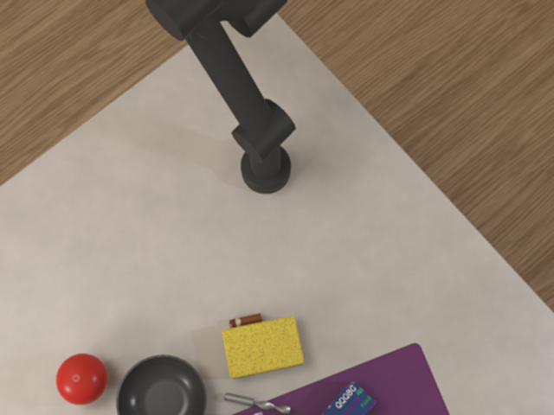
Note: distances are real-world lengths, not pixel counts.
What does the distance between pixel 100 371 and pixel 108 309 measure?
0.110 meters

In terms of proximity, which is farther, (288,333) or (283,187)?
(283,187)

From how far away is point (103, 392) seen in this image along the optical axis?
3.788 ft

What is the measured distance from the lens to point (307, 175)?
1.269 meters

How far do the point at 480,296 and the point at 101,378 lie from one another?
0.587 meters

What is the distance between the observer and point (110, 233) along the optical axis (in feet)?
4.092

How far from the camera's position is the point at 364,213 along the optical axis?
4.111ft

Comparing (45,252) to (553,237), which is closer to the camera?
(45,252)

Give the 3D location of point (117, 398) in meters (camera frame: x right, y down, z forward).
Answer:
(-0.234, 0.280, 1.154)

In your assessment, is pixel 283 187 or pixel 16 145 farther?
pixel 16 145

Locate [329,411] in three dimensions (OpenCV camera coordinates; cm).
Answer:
(7.6, 29.6, 114.1)

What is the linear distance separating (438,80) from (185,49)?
90.8 centimetres

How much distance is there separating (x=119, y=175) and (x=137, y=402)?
35.9 centimetres

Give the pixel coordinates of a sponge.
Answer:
(262, 347)

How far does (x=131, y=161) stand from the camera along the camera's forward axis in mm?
1276

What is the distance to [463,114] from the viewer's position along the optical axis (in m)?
2.005

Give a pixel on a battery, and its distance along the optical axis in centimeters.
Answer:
[245,321], 119.8 centimeters

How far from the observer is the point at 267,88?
1.306 metres

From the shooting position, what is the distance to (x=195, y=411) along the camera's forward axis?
1166 mm
